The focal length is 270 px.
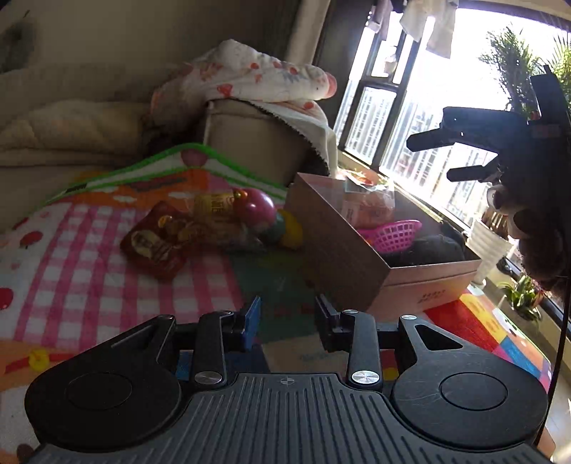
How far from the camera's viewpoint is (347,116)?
304.7 centimetres

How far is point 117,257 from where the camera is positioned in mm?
207

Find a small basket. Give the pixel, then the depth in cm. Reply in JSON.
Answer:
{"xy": [392, 234], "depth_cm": 30.6}

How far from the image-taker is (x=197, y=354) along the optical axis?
70 millimetres

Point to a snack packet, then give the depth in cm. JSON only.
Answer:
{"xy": [156, 239], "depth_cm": 22.4}

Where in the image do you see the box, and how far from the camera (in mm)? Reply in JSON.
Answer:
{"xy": [357, 264], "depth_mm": 214}

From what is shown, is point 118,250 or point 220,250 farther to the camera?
point 220,250

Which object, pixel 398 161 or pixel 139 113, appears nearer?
pixel 139 113

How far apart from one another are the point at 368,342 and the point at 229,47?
1.842ft

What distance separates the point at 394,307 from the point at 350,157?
2909 mm

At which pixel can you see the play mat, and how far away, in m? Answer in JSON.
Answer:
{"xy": [106, 271], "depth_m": 0.189}

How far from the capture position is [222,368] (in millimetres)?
66

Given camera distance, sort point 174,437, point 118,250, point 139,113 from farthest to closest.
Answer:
point 139,113
point 118,250
point 174,437

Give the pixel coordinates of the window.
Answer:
[428,118]

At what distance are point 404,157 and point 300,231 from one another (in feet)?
8.335

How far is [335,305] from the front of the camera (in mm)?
239

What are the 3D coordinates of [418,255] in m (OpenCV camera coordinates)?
(0.145, 0.021, 0.270)

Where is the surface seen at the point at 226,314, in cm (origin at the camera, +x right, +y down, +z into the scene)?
(-2.3, 3.0, 9.8)

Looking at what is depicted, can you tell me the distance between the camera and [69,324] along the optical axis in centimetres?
13.3

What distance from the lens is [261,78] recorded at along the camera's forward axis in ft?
1.467

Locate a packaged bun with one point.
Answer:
[367,205]

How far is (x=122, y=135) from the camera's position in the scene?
456 millimetres

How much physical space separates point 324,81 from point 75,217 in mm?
518
